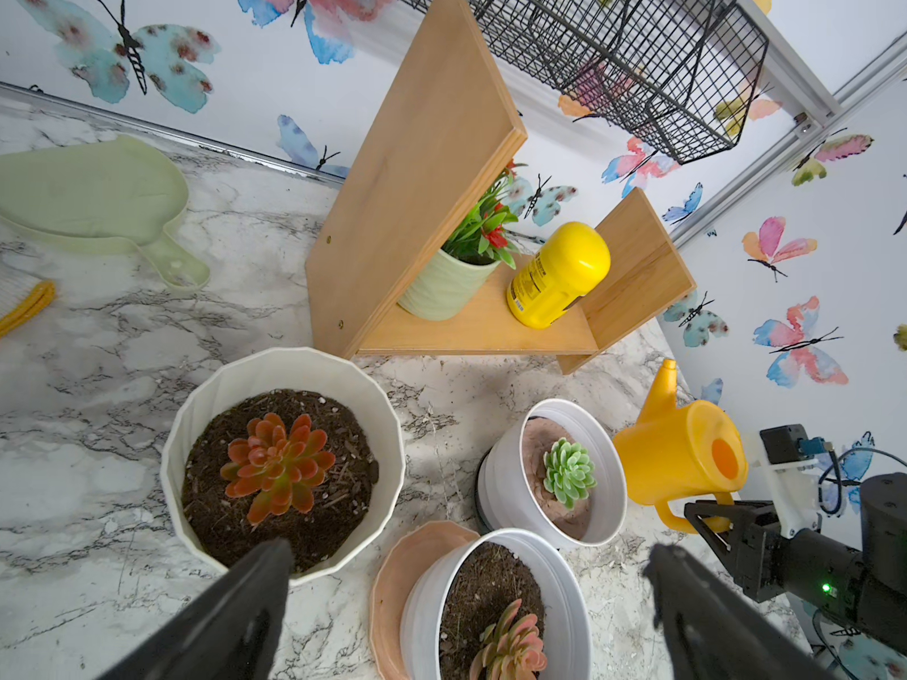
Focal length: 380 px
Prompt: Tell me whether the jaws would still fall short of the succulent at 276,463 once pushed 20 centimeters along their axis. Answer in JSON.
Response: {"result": false}

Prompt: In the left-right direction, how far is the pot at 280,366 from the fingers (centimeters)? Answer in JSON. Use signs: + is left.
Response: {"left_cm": 13.6}

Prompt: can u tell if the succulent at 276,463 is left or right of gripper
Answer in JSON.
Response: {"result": "left"}

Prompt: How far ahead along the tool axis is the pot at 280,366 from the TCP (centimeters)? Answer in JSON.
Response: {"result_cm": 17.7}

